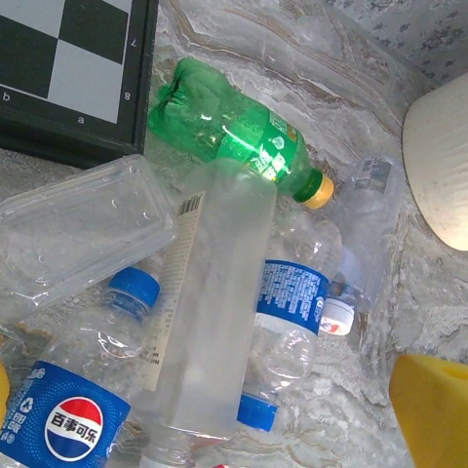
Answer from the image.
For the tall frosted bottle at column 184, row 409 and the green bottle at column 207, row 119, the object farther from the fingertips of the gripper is the green bottle.
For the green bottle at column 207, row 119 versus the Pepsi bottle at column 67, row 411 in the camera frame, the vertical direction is up.
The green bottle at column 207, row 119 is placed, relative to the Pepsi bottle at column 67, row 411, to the right in this shot.
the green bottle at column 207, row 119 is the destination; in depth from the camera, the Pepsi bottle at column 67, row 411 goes farther
